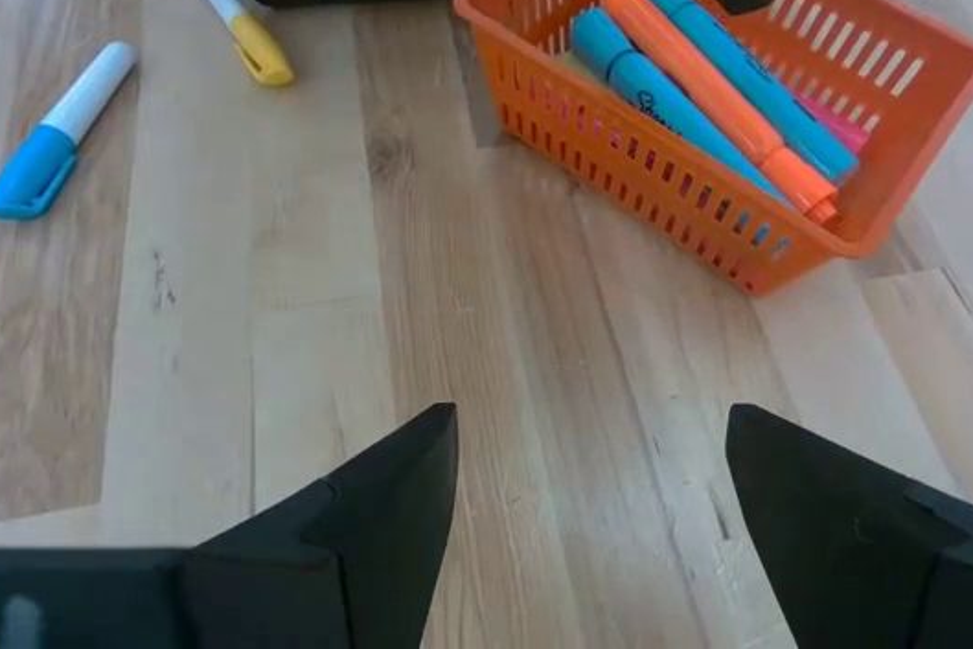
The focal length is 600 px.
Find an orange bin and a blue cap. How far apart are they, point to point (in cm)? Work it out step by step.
Orange bin: at (856, 52), depth ≈ 22.7 cm
Blue cap: at (43, 162), depth ≈ 21.1 cm
Gap across the image ≈ 30.3 cm
Depth gap = 22.7 - 21.1 = 1.6 cm
Distance = √(gap across the image² + depth gap²) = √(30.3² + 1.6²) = 30.3 cm
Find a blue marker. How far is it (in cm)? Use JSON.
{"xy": [812, 140], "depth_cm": 20.5}
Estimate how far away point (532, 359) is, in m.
0.20
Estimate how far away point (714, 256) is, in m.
0.21
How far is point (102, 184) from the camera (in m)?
0.22
